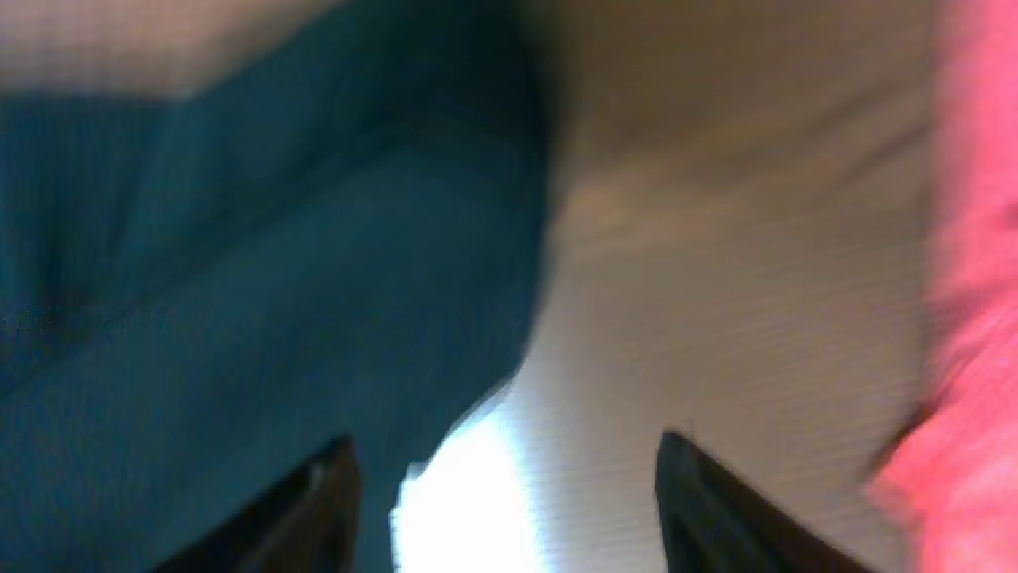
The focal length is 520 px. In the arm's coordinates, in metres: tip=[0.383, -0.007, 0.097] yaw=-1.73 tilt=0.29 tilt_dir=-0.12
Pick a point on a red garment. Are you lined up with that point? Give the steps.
Red garment: at (945, 491)
Going straight down, the gripper lands at: (508, 337)
Offset right in the picture: about 0.173 m
Offset up in the picture: about -0.059 m
Picture right, in the arm's axes = (cos(yaw), sin(yaw)) = (cos(-1.73), sin(-1.73)) = (-0.159, -0.987)
Picture up, in the arm's axes = (-sin(yaw), cos(yaw)) = (0.987, -0.159)
Move = offset right * picture right + offset up * picture up = 0.173 * (-0.159, -0.987) + (-0.059) * (0.987, -0.159) = (-0.086, -0.161) m
New position = tip + move = (0.383, -0.007) + (-0.086, -0.161) = (0.297, -0.168) m
Length of the move = sqrt((-0.086)^2 + (-0.161)^2) = 0.183 m
Lined up (within 0.02 m)? 0.183 >= 0.02, so no
